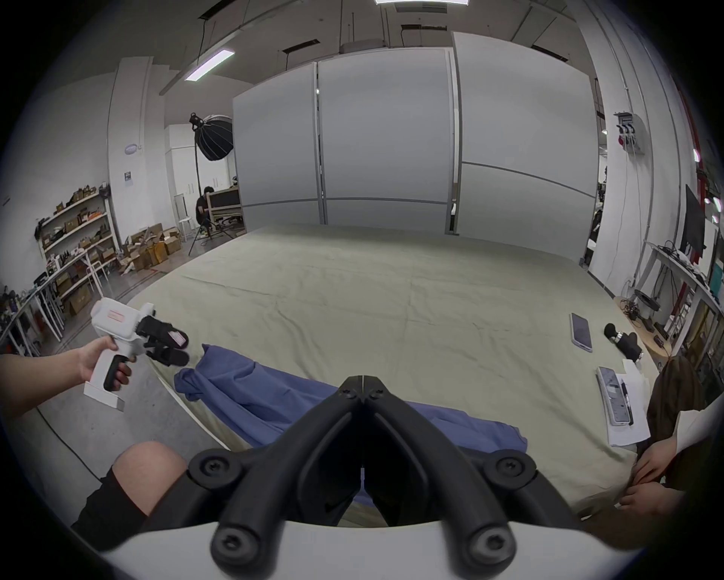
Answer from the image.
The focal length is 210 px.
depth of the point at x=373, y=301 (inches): 21.9
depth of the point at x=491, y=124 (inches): 37.9
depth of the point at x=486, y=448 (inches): 8.5
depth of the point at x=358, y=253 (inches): 33.3
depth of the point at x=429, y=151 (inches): 48.0
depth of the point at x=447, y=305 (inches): 20.9
